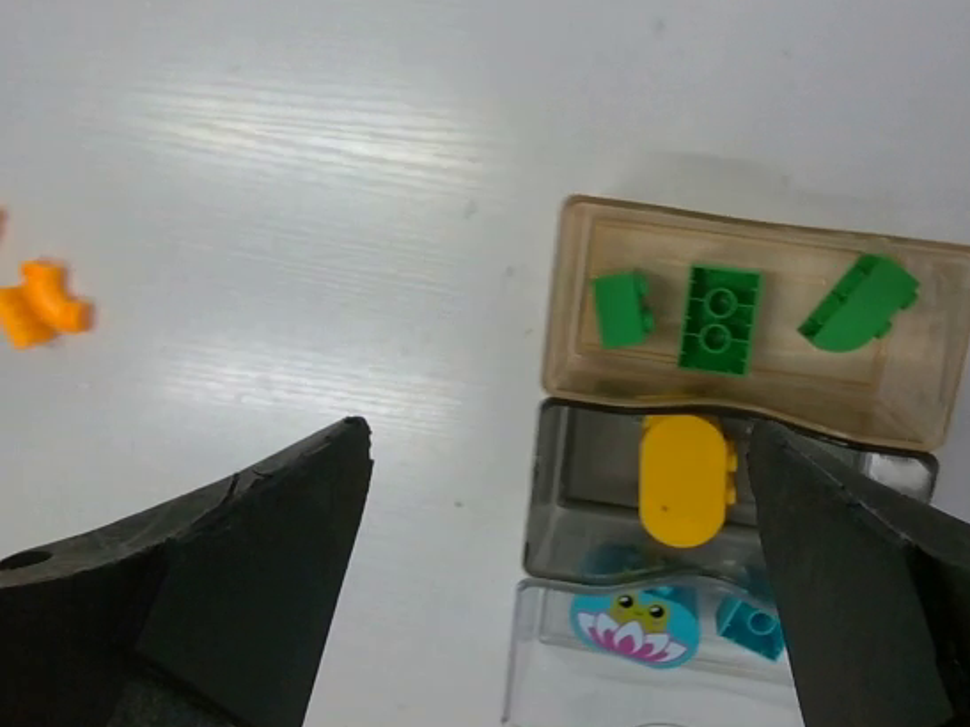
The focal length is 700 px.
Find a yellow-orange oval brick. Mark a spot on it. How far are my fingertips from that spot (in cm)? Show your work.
Where the fingertips would meet: at (556, 436), depth ≈ 14.9 cm
Yellow-orange oval brick: at (683, 477), depth ≈ 31.4 cm
Ahead = object depth − fingertip depth = 31.4 − 14.9 = 16.5 cm
Right of the fingertips ≈ 5.1 cm
Down from the fingertips ≈ 3.9 cm
Straight-line distance = √(ahead² + right² + down²) = √(16.5² + 5.1² + 3.9²) = 17.7 cm
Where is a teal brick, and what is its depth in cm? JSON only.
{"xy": [754, 628], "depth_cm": 33.4}
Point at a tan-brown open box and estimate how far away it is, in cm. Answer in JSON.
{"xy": [571, 309], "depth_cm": 33.6}
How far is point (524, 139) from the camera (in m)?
0.33
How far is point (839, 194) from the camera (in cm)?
31.7
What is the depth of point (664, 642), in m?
0.33
